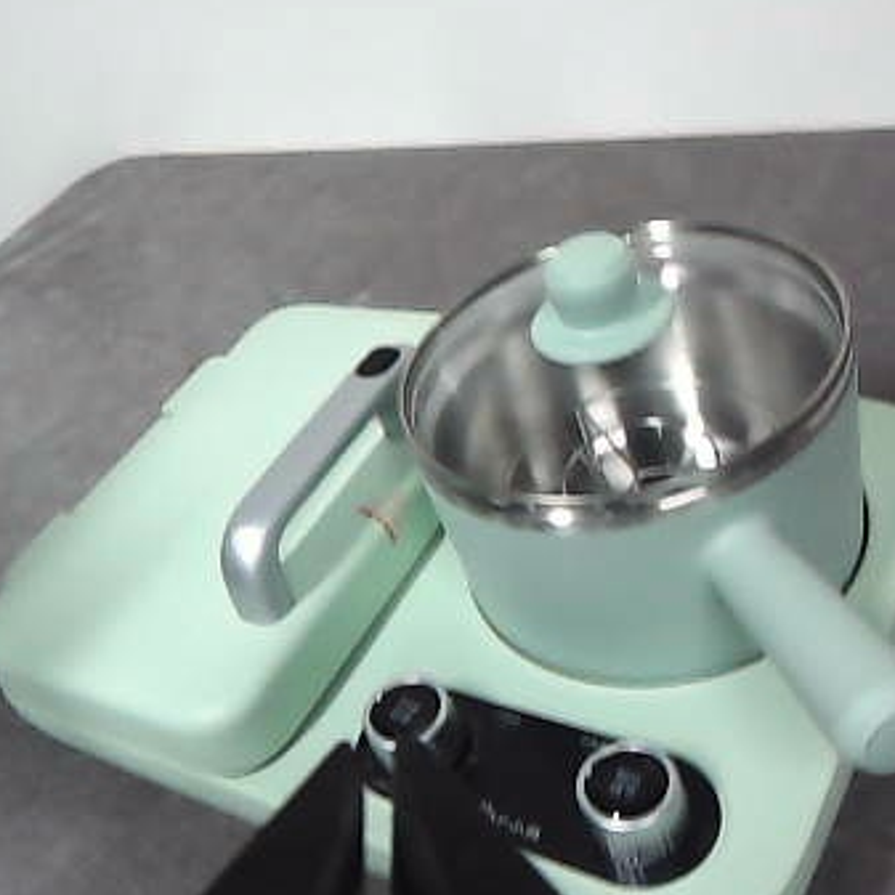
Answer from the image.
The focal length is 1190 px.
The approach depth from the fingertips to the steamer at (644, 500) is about 240 millimeters.
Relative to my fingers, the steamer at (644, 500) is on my right.
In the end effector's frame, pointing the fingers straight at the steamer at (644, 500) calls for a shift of 84 millimeters to the right and 64 millimeters down.
